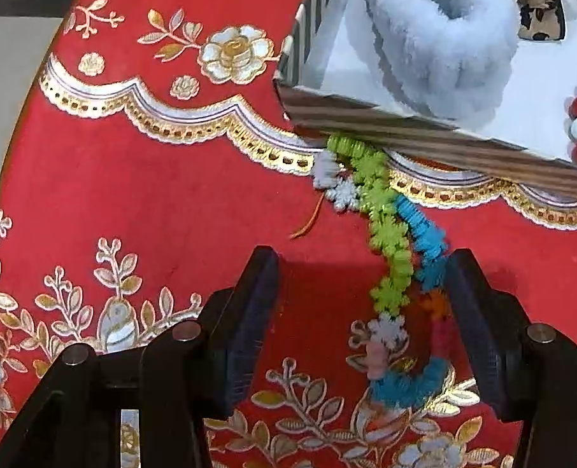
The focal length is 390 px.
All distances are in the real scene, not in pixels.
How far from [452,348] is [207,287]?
88mm

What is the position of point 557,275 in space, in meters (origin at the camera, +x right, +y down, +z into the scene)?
(0.097, 0.019, 0.120)

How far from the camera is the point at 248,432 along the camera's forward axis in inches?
5.30

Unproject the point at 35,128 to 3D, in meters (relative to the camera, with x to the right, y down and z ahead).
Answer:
(-0.119, -0.041, 0.148)

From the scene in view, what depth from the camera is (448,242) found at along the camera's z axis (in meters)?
0.13

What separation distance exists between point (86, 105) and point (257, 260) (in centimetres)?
10.7

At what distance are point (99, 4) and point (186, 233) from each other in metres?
0.12

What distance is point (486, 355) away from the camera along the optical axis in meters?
0.07

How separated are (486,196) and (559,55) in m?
0.07

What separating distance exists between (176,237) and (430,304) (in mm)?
93

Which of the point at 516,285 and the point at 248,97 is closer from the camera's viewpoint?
the point at 516,285

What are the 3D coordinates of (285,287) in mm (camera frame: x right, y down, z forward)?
(-1, 19, 136)

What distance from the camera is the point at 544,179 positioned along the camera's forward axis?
10.4 centimetres

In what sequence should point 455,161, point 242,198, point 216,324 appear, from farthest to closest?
point 242,198 → point 455,161 → point 216,324

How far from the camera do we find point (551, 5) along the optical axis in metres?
0.11

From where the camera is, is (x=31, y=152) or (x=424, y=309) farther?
(x=31, y=152)

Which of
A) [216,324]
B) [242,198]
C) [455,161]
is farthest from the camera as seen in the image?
[242,198]

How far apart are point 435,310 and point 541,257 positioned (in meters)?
0.04

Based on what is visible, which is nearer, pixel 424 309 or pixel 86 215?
pixel 424 309

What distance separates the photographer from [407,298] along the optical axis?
0.12m

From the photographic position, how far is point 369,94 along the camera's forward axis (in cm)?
13.3

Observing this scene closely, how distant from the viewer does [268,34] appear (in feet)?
0.48

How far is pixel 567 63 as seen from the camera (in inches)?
4.75
